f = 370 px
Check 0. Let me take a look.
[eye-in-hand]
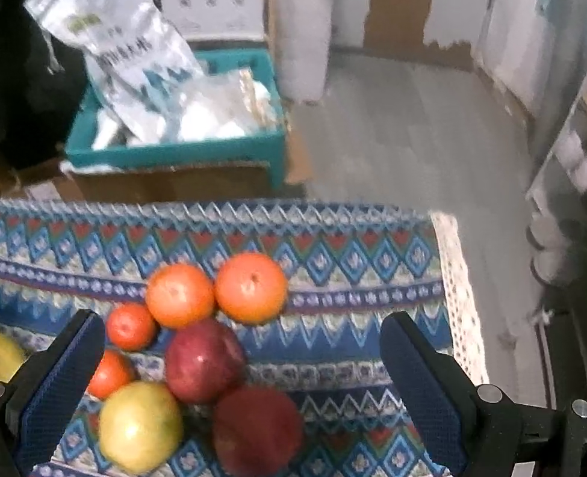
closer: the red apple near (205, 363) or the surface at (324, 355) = red apple near (205, 363)
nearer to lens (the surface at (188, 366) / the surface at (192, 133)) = surface at (188, 366)
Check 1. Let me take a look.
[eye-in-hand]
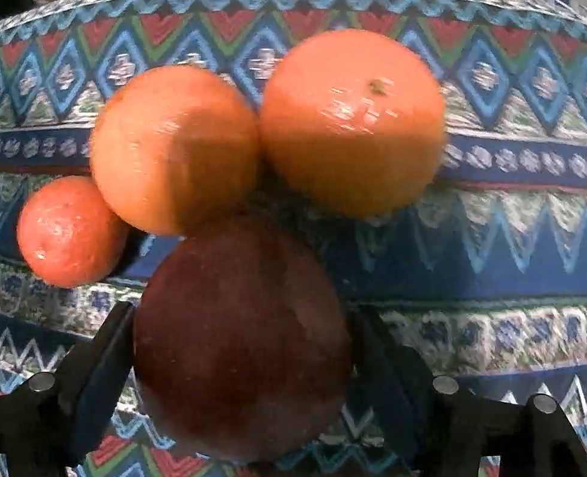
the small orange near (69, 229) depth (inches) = 5
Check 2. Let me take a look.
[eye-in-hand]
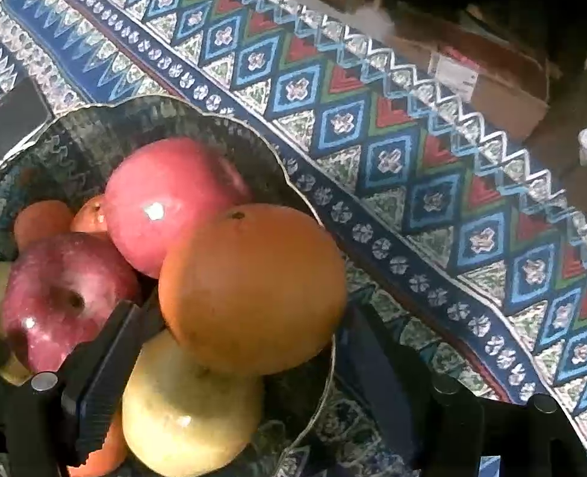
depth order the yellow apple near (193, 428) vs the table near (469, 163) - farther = table
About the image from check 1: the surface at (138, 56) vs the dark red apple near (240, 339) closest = dark red apple near (240, 339)
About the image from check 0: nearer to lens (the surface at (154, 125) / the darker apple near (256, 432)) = darker apple near (256, 432)
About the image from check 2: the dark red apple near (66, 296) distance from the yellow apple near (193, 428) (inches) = 3
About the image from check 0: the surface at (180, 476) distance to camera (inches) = 10
